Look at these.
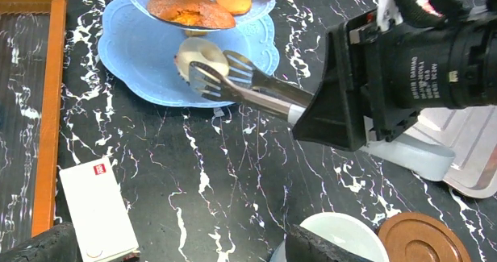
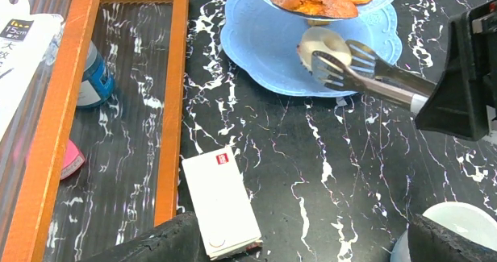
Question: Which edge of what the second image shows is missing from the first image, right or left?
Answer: Left.

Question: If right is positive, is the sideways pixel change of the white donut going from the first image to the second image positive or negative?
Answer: Positive.

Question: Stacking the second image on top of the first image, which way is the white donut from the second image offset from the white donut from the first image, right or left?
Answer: Right.

